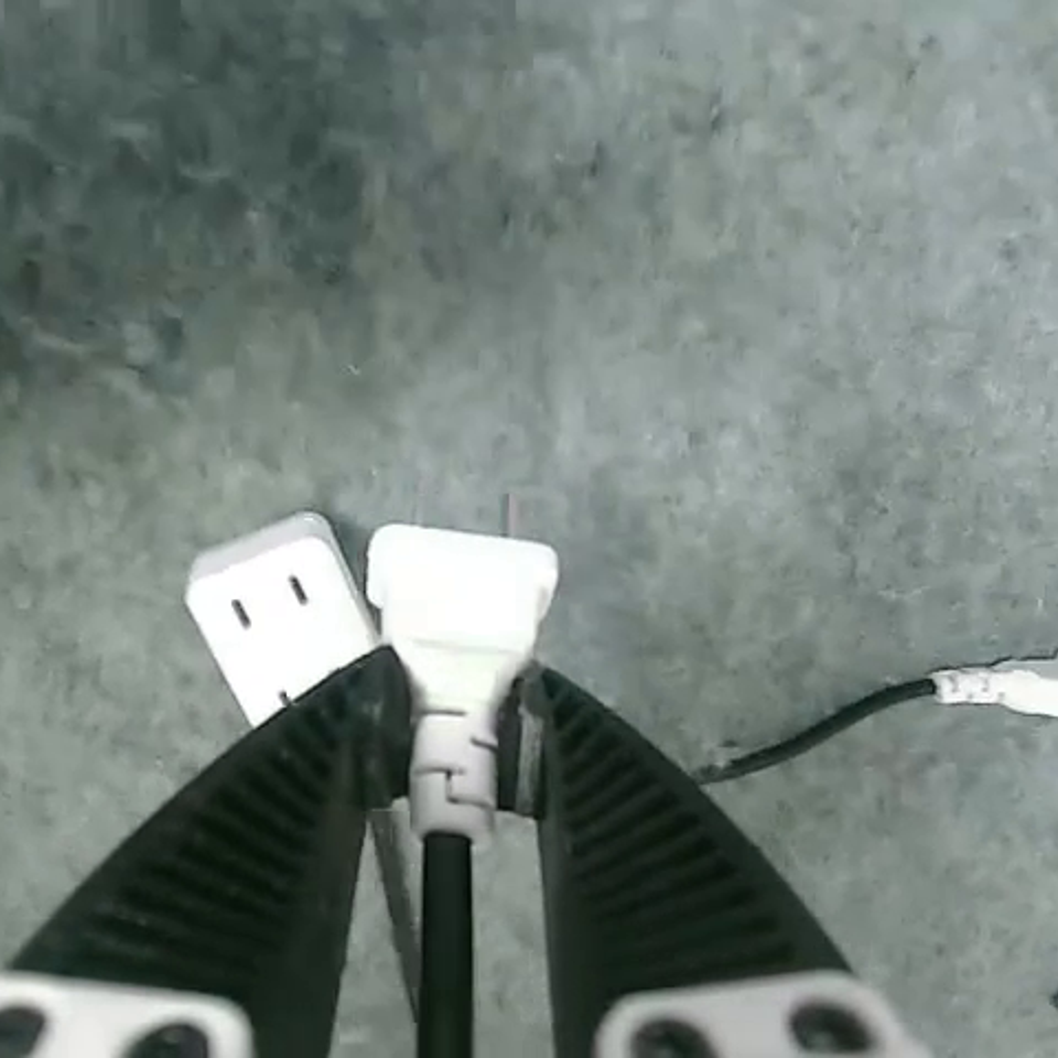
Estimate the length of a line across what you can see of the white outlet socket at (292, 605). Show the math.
Actual size ≈ 3.2 cm
Edges: (211, 648), (351, 575)
Size in pixels = √((351 − 211)² + (648 − 575)²) = 158 px
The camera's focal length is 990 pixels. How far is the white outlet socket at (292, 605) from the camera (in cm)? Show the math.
Depth = focal length × actual size / size in pixels = 990 × 3.2 / 158 = 20.1 cm
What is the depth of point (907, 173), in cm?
22.2
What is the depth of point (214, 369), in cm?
20.3
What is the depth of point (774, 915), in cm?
8.7
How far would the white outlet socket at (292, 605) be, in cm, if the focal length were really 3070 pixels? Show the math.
Depth = focal length × actual size / size in pixels = 3070 × 3.2 / 158 = 62.2 cm
